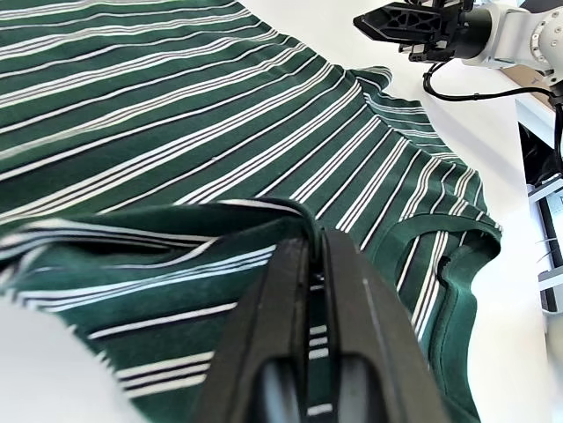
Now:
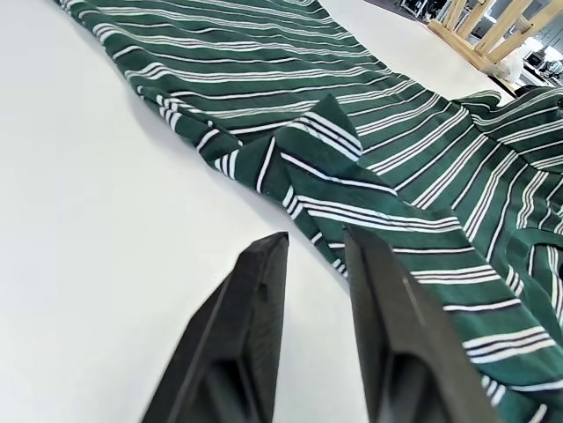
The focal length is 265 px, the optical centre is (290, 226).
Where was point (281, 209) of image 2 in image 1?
moved
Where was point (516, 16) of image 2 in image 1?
out of view
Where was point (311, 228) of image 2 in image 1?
moved
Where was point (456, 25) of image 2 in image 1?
out of view
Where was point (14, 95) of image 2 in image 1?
out of view
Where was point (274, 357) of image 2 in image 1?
on the gripper
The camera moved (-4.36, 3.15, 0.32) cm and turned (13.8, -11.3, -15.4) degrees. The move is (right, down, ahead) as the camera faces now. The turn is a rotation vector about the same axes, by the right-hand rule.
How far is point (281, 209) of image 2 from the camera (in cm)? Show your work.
Same point in image 1: it moved, so can't triangulate
Depth ≈ 16.8 cm
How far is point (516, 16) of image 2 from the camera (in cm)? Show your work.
Same point in image 1: out of view, so can't triangulate
Depth ≈ 56.6 cm
